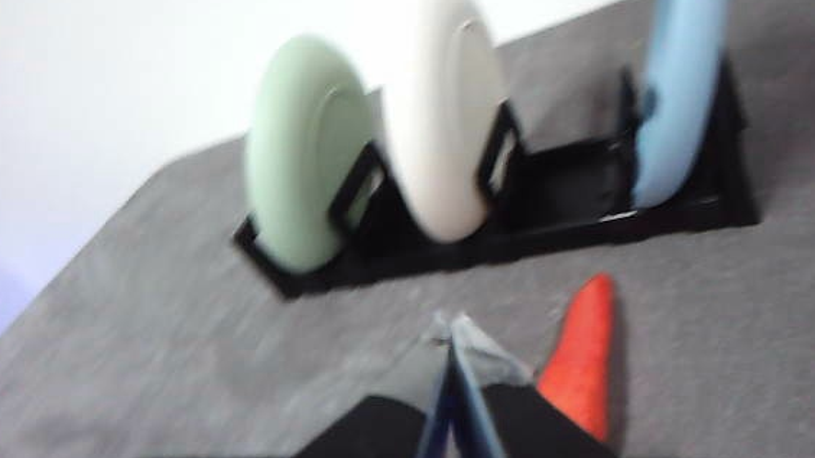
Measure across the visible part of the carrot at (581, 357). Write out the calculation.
True span ≈ 3.1 cm
Edges: (550, 356), (607, 358)
Span in the image = √((607 − 550)² + (358 − 356)²) = 57 px
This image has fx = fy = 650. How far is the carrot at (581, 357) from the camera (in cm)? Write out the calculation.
Distance = focal length × true span ÷ span in the image = 650 × 3.1 ÷ 57 = 35.4 cm
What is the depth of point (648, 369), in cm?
36.2
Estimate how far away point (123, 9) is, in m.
0.91
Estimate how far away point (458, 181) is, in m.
0.44
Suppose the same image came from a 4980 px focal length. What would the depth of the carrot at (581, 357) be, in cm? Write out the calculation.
Distance = focal length × true span ÷ span in the image = 4980 × 3.1 ÷ 57 = 270.8 cm
